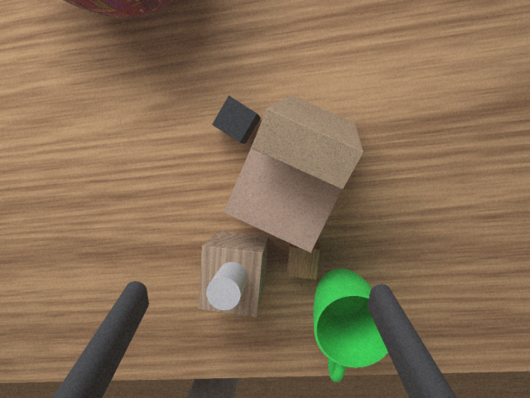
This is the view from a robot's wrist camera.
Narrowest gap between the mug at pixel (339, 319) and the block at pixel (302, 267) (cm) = 0.7
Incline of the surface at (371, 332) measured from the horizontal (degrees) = 86
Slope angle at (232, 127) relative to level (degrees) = 0
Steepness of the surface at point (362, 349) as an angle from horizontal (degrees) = 88
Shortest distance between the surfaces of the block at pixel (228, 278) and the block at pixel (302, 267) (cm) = 2.5
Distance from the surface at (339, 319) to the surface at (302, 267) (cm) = 8.2
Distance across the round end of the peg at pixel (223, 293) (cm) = 3.0
